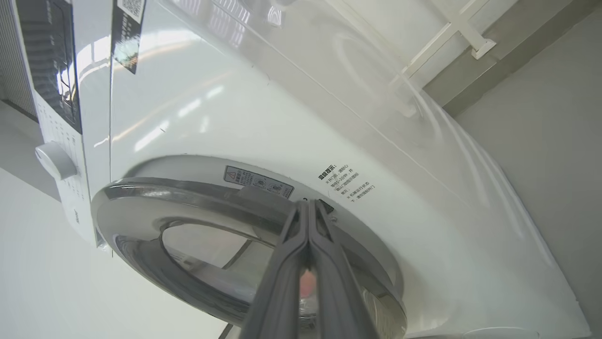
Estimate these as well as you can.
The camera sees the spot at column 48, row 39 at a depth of 201 millimetres.
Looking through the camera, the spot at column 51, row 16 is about 185 millimetres away.
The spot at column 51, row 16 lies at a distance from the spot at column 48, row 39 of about 27 millimetres.
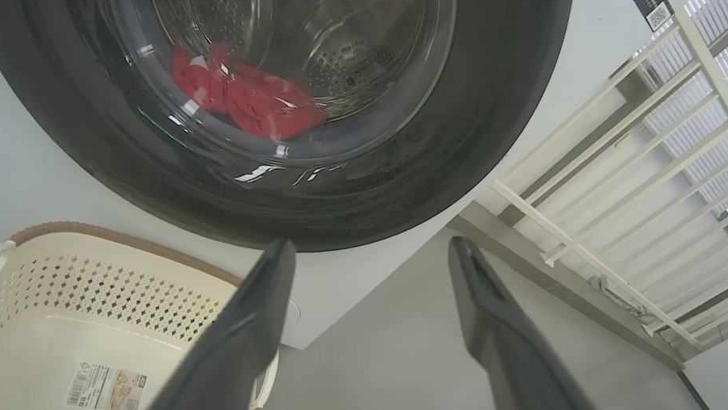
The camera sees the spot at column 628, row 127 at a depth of 1618 millimetres.
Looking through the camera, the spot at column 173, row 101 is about 413 millimetres away.
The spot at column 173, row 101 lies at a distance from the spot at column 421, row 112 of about 258 millimetres.
